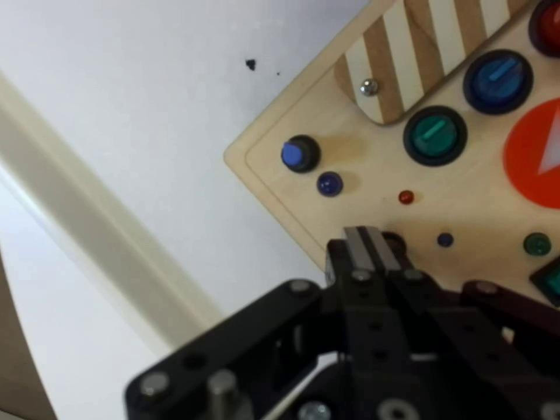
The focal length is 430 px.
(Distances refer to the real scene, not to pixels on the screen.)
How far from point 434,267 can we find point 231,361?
108 mm

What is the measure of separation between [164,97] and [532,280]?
0.620ft

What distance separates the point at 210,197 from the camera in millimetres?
228

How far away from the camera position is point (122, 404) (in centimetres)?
7.9

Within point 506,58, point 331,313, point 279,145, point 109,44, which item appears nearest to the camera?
point 331,313

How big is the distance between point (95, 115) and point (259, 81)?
0.098 m

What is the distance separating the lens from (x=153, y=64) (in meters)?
0.223

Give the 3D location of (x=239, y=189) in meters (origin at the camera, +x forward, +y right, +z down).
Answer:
(0.223, -0.021, -0.011)

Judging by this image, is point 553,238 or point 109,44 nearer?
point 553,238

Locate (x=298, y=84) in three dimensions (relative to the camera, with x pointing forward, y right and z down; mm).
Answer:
(173, 7, -51)

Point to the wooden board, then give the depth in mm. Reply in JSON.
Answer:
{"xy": [467, 195], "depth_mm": 163}

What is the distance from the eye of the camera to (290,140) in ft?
0.562

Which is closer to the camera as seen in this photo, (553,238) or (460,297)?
(460,297)

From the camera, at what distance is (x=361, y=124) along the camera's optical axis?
16.9 centimetres

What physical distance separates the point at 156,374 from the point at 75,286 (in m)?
0.200

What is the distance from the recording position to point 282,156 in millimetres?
170

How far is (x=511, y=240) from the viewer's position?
0.532 feet

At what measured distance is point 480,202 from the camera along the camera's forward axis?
16.2 cm
